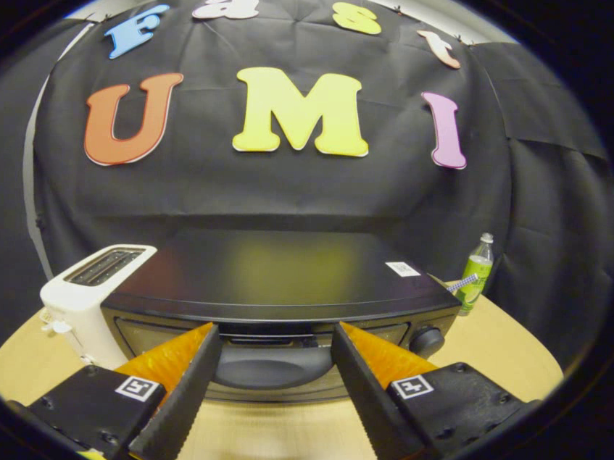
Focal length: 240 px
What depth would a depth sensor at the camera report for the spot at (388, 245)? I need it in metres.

0.324 metres.

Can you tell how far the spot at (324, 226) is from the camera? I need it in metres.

0.566 metres.

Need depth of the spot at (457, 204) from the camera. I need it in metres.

0.662 metres.

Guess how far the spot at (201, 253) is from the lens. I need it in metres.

0.246 metres.

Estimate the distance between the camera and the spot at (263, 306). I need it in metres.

0.160 metres.

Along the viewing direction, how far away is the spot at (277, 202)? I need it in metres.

0.539 metres.

